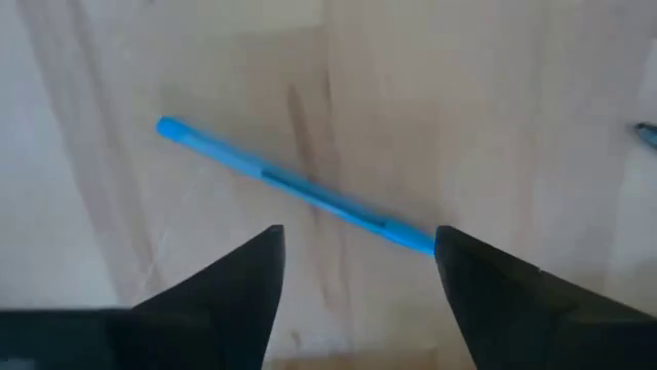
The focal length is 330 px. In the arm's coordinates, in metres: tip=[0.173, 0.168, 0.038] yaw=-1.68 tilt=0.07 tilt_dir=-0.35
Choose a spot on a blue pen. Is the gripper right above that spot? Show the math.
Blue pen: at (298, 187)
Where the gripper would land: (349, 192)
Error right in the picture ≈ -0.024 m
Error up in the picture ≈ 0.003 m
Picture right, in the arm's axes = (cos(yaw), sin(yaw)) = (cos(-1.68), sin(-1.68)) = (-0.109, -0.994)
Picture up, in the arm's axes = (-sin(yaw), cos(yaw)) = (0.994, -0.109)
Move = error right * picture right + error up * picture up = -0.024 * (-0.109, -0.994) + 0.003 * (0.994, -0.109) = (0.006, 0.024) m
Target = tip + move = (0.173, 0.168) + (0.006, 0.024) = (0.179, 0.192) m
Distance to move = sqrt(0.006^2 + 0.024^2) = 0.025 m
Lined up (within 0.02 m)? 0.025 >= 0.02, so no
